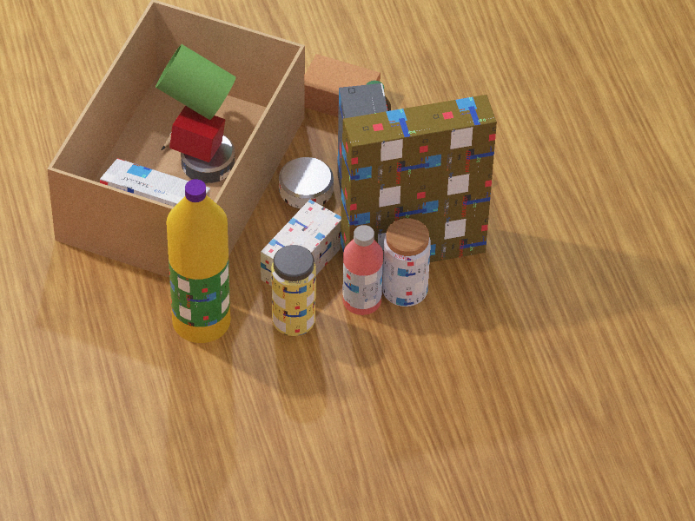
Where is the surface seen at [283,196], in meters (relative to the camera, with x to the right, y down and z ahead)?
(-0.099, -0.099, 4.281)

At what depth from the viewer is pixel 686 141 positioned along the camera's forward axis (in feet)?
14.376

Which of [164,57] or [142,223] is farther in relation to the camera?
[164,57]

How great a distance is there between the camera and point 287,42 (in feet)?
14.015

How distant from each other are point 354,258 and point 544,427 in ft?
1.231

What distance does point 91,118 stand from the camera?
4.210 m

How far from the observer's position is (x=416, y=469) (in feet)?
13.064

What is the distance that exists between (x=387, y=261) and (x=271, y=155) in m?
0.304

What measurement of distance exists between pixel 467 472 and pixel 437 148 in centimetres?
47.5

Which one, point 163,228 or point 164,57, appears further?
point 164,57

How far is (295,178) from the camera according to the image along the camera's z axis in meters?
4.276

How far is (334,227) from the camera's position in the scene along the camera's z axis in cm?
417.0

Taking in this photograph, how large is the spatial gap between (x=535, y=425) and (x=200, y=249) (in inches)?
22.00

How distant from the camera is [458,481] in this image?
397.0 centimetres

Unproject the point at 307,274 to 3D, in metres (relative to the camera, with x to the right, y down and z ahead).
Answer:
(-0.059, 0.021, 4.022)

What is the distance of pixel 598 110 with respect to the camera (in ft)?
14.499

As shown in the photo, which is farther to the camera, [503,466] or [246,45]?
[246,45]
